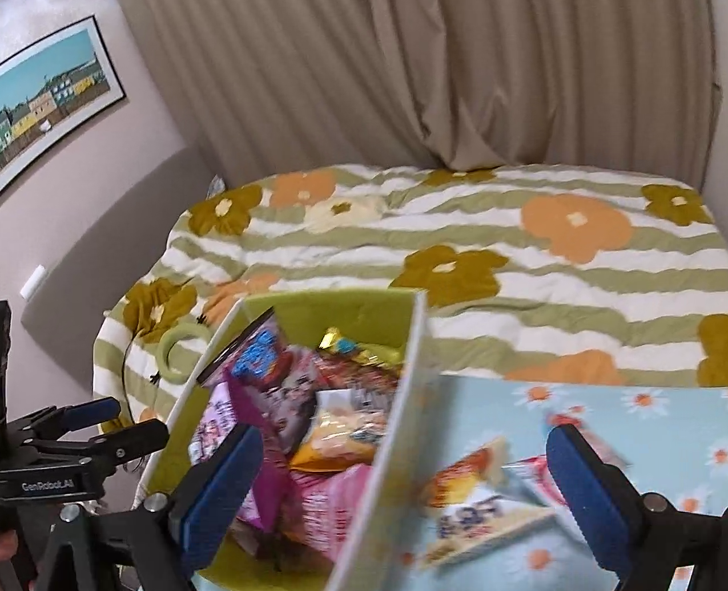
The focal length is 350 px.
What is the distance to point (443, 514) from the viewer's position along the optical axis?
0.229 meters

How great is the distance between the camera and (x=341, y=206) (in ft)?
3.668

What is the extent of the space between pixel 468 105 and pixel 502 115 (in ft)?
0.408

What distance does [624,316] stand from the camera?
57.3 centimetres

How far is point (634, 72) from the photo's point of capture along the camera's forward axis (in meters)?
0.758

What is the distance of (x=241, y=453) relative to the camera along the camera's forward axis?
9.4cm

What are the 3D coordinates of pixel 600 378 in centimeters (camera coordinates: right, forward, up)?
(41.3, 50.5, -13.9)

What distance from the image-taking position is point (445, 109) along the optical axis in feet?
3.286

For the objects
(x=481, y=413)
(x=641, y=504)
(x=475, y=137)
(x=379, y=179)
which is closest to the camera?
(x=641, y=504)

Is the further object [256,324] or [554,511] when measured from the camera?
[256,324]

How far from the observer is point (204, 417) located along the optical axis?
27.8cm

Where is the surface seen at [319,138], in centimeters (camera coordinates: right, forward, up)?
(-20.2, 139.3, 67.2)

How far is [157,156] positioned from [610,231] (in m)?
1.744

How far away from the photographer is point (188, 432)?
1.166ft

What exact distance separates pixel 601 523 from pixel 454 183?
1127 millimetres

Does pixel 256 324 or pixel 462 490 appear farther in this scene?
pixel 256 324

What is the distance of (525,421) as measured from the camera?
1.102 ft

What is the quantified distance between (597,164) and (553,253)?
0.685 metres

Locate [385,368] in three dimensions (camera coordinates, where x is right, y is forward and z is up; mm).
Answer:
(20, 339, -72)

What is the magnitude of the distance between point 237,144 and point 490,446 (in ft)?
5.209

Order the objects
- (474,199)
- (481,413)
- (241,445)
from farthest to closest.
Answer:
(474,199) → (481,413) → (241,445)

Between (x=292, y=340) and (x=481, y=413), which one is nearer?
(x=481, y=413)

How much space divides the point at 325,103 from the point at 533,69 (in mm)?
792
